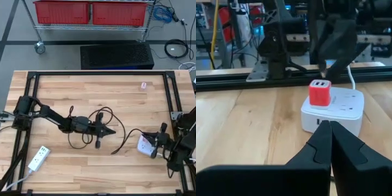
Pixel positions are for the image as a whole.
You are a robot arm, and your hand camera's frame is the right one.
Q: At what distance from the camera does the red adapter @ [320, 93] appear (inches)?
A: 11 in from the camera.
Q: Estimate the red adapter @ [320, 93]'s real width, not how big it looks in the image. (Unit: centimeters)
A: Best guess: 3 cm.
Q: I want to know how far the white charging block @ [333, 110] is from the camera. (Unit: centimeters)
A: Depth: 27 cm.
